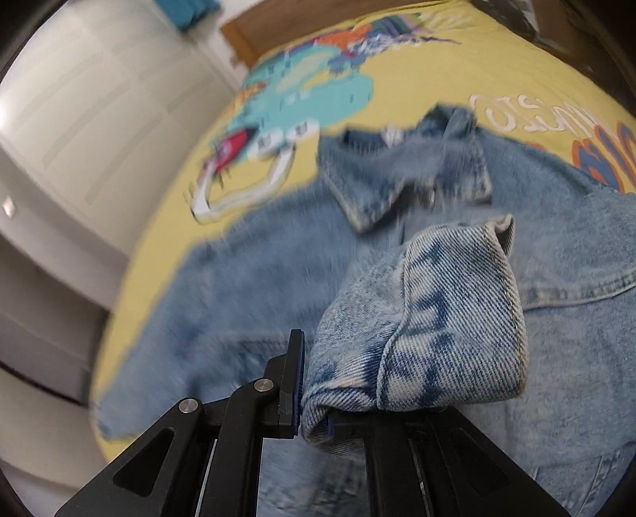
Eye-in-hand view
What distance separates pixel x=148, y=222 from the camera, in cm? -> 91.1
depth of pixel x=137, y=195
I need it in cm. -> 85.1
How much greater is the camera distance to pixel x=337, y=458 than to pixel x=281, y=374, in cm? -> 4.7
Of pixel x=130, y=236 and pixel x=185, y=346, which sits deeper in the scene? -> pixel x=130, y=236
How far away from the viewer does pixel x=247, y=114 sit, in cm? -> 63.2
